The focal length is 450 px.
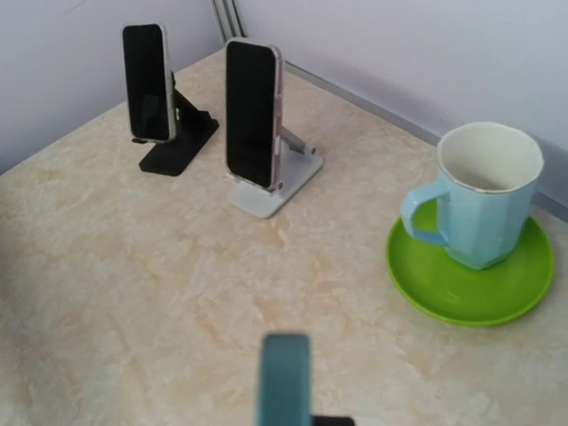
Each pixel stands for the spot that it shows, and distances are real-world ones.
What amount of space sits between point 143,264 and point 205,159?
173mm

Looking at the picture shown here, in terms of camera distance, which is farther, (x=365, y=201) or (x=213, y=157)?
(x=213, y=157)

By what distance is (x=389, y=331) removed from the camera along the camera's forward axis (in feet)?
1.217

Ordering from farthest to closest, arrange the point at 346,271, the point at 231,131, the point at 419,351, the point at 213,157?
the point at 213,157
the point at 231,131
the point at 346,271
the point at 419,351

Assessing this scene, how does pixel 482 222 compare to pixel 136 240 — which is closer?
pixel 482 222

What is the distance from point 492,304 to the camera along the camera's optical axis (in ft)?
1.170

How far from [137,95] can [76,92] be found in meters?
0.268

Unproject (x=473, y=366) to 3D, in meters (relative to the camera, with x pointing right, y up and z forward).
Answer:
(0.154, -0.121, 0.333)

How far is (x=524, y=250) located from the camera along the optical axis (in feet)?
1.253

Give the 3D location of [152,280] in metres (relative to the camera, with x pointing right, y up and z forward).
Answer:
(-0.134, -0.070, 0.465)

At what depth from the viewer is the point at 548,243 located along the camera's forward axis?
0.370 meters

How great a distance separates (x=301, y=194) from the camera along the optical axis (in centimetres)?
50.7

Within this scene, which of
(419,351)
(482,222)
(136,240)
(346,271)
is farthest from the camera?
(136,240)

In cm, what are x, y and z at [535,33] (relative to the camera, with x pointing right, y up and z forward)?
(22.8, 16.0, 35.5)

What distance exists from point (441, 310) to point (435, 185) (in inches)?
4.28

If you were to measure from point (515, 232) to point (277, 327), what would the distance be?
0.713 ft

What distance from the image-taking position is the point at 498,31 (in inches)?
15.24

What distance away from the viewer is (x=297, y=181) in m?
0.515

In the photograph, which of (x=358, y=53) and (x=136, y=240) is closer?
(x=136, y=240)

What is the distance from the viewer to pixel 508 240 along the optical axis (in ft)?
1.126

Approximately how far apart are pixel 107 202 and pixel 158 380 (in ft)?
0.902

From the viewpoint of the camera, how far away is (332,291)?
41.1 cm

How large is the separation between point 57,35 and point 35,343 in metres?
0.505
